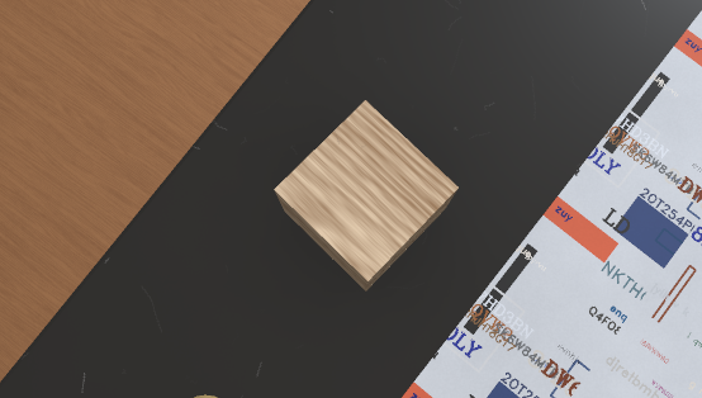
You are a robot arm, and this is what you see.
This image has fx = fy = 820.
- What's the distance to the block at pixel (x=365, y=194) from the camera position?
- roughly 25.4 centimeters
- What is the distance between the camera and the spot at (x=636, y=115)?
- roughly 30.0 centimeters
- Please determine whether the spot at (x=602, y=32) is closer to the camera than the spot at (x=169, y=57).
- yes
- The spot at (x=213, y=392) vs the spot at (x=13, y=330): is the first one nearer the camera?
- yes
